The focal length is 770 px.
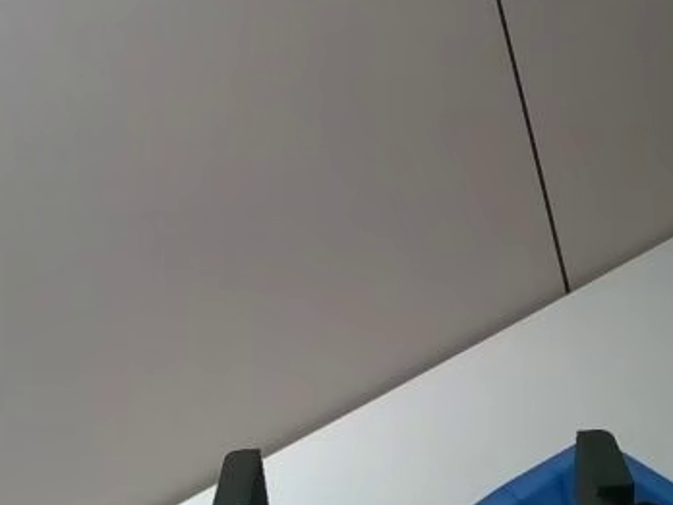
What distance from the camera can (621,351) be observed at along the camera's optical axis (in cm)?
54.7

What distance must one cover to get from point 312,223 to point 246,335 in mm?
91

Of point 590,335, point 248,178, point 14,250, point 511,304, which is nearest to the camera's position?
point 14,250

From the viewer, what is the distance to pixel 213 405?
1.766 ft

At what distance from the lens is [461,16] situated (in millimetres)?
564

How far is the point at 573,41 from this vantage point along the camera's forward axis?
607 millimetres

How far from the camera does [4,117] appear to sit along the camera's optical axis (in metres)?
0.453

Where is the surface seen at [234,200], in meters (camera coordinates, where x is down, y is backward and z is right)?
(-0.036, -0.519, -0.068)

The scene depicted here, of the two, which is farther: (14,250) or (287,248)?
(287,248)

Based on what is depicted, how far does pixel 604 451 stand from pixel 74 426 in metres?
0.408

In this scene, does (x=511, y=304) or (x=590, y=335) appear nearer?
(x=590, y=335)

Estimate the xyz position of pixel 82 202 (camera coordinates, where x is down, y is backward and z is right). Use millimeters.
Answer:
(-32, -478, -156)

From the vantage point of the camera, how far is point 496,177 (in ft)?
1.981

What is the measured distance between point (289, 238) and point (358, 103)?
0.109 metres

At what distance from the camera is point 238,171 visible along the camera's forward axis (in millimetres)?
516

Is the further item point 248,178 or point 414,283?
point 414,283

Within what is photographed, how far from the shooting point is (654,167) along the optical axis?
66.8cm

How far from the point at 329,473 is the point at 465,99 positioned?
0.290 meters

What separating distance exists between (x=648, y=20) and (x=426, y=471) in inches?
16.65

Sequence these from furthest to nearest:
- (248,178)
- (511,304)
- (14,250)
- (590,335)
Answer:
(511,304)
(590,335)
(248,178)
(14,250)

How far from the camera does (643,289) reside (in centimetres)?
62.0

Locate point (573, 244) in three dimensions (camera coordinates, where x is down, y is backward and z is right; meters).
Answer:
(-0.007, -0.650, 0.205)

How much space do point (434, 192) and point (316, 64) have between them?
5.33 inches
